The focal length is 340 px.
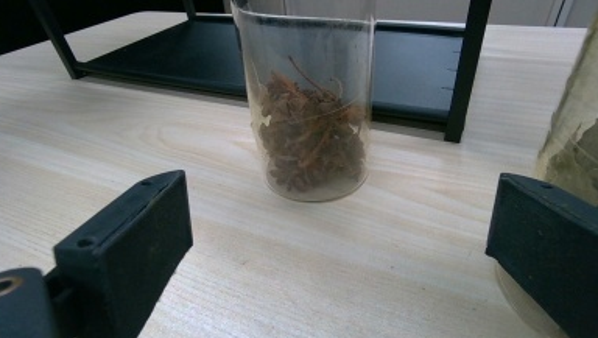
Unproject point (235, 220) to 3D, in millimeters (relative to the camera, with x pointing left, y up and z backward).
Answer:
(33, -27, -181)

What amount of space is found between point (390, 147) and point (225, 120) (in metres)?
0.13

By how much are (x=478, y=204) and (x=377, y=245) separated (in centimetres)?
6.2

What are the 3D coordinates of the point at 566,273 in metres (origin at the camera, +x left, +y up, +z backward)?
(-0.055, -0.021, -0.068)

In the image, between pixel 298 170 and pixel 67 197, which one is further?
pixel 67 197

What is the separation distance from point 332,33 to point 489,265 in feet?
0.40

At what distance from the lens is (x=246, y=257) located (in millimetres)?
162

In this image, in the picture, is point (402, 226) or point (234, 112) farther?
point (234, 112)

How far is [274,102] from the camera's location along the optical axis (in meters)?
0.16

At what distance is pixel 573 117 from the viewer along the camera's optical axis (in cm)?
9.4

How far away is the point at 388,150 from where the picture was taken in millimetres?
220

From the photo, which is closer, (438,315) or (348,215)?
(438,315)

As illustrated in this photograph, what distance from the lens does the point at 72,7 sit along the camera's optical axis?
3.325 feet

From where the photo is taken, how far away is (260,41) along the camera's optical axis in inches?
5.64

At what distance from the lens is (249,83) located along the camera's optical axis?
163mm

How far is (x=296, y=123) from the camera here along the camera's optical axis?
16.2cm

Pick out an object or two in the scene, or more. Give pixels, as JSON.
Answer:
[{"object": "glass jar", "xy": [312, 108]}]

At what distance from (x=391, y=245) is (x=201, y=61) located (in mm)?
291
